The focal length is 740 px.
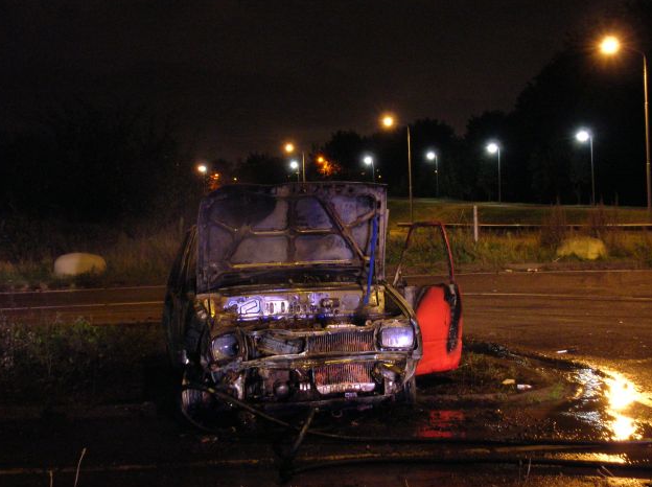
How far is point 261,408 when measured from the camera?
626cm

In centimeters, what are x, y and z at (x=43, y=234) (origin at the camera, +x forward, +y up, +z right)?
(2844, 34, -1093)

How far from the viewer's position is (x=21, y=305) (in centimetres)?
1603

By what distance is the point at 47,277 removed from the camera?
21480 mm

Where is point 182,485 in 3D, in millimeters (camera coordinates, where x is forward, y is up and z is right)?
(5115, -1680, -998)

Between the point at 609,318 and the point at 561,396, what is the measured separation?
212 inches

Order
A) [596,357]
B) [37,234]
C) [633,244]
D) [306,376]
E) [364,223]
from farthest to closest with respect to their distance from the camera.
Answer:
1. [37,234]
2. [633,244]
3. [596,357]
4. [364,223]
5. [306,376]

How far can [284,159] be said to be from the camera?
200ft

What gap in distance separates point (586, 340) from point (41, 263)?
741 inches

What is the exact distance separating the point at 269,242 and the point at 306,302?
97 cm

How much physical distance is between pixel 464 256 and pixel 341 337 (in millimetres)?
16969

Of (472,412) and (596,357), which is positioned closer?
(472,412)

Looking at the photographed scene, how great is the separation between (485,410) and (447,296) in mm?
1225

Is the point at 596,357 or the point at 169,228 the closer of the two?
the point at 596,357

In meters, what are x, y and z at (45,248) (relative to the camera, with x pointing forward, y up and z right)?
(27.75, -0.18, -10.59)

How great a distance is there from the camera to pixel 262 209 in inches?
285

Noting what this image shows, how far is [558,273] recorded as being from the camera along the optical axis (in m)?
19.8

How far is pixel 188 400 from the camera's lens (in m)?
6.50

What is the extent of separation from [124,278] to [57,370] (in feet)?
41.2

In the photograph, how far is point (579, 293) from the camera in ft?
51.1

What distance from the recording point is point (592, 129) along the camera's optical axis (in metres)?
65.7

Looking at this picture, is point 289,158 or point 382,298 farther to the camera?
point 289,158

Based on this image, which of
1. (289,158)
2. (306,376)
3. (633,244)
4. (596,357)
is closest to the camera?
(306,376)
